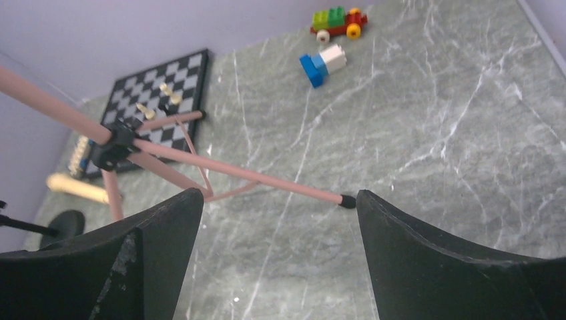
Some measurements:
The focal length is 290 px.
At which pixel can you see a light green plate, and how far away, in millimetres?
I can't tell, because I don't see any light green plate.
Locate the small brick car and estimate the distance from the camera (millimetres).
[338, 22], 583 millimeters
Estimate depth: the point at [355, 115].
approximately 513 millimeters
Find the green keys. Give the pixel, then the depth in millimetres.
I don't see the green keys anywhere in the frame.
